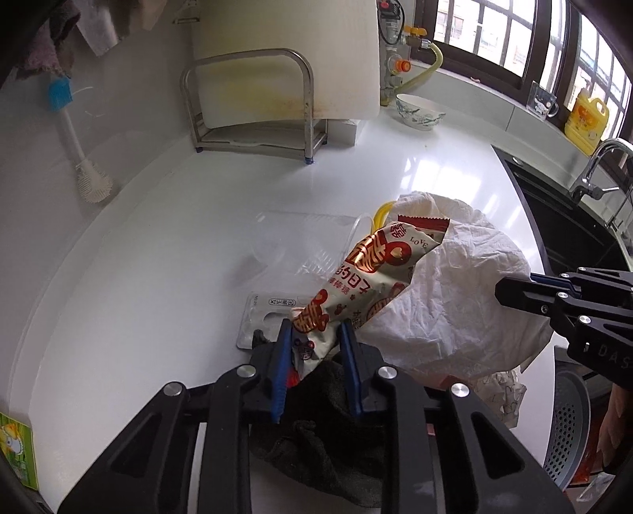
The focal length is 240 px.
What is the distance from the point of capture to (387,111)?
1.618 feet

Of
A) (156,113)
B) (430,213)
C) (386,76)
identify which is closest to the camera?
(430,213)

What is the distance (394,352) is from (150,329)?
0.671ft

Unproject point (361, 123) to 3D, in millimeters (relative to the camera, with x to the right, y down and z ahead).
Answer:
(81, -254, 376)

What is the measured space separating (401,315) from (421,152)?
13.91 inches

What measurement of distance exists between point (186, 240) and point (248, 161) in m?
0.163

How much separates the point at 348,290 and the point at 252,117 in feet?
1.012

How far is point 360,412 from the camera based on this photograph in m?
0.065

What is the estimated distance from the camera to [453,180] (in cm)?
32.4

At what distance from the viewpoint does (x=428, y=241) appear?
12.5 centimetres

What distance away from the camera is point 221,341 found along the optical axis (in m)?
0.179

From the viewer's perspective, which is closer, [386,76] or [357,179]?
[357,179]

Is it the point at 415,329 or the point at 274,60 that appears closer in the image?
the point at 415,329

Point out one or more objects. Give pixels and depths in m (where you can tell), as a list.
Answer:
- blister pack [269,316]: 0.192 m
- steel rack [253,107]: 0.282 m
- dark cloth [328,447]: 0.113 m
- clear plastic container [293,241]
- white plastic bag [451,293]: 0.135 m
- red-and-cream snack wrapper [368,273]: 0.119 m

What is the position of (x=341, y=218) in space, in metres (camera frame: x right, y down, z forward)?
(0.027, -0.051, 0.261)

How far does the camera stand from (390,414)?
0.202 feet

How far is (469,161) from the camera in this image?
0.375 m

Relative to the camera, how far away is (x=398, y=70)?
1.324 feet
